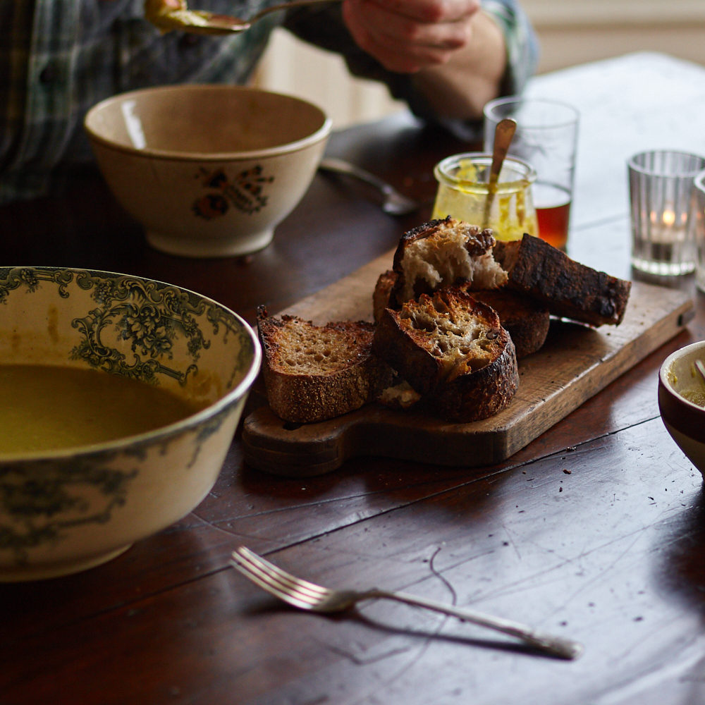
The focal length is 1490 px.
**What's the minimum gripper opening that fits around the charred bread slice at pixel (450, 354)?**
0.083m

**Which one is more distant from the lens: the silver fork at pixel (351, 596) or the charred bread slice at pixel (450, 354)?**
the charred bread slice

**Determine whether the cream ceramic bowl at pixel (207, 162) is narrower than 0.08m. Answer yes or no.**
no

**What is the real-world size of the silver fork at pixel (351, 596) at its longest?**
0.167m

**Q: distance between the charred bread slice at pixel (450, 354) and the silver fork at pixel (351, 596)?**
0.165m

